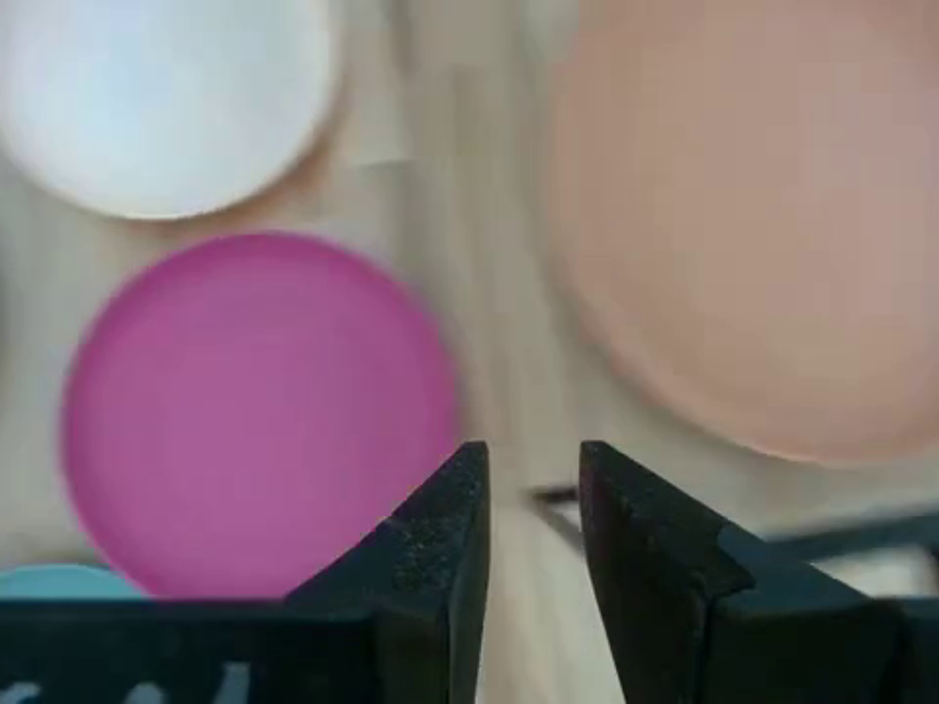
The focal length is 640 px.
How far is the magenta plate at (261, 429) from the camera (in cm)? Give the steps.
Real span ~ 19.0 cm
Edges: (94, 540), (394, 283)
Span in pixels = sqrt((394 - 94)**2 + (540 - 283)**2) = 395 px
Distance from the camera = focal length * real span / span in pixels = 640 * 19.0 / 395 = 30.8 cm
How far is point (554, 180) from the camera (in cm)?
35.2
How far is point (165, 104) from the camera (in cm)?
34.9
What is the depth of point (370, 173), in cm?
35.5
